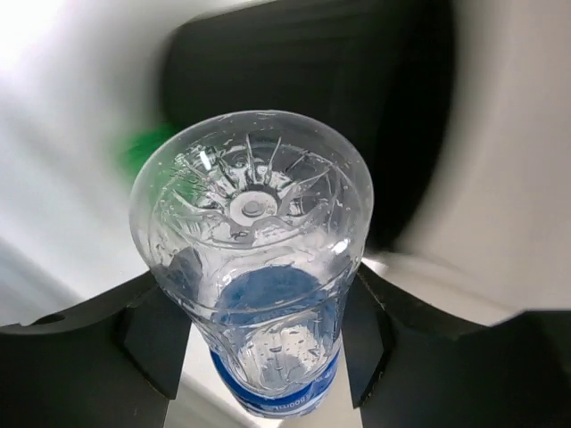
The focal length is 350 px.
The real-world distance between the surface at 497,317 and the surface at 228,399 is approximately 72.5 centimeters.
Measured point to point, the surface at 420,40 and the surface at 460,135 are 44.8 centimeters apart.
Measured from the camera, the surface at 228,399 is 67.4 centimeters away.
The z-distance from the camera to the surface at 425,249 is 106.5 centimeters.
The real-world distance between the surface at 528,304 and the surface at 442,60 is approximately 86.2 centimeters.
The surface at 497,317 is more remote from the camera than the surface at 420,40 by 57.3 centimeters.
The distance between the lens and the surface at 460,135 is 72.5 centimeters.
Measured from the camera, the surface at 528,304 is 92.9 centimeters away.
